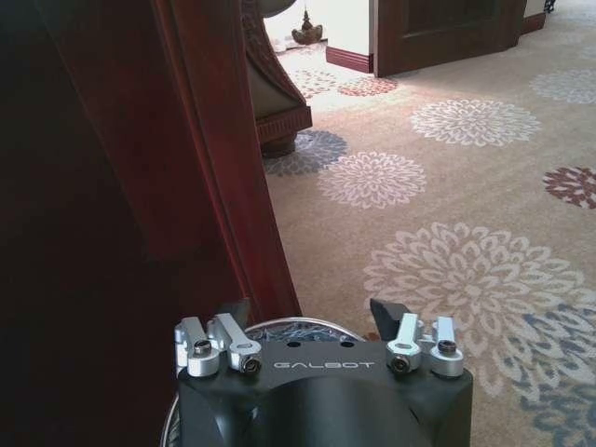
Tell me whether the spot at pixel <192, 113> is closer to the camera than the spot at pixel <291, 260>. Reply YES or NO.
YES
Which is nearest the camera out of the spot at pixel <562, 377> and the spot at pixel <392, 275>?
the spot at pixel <562, 377>
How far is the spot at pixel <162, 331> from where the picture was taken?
66.4 cm
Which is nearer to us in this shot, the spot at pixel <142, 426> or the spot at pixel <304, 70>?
the spot at pixel <142, 426>
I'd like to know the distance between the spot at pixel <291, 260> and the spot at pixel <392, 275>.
23.1 cm
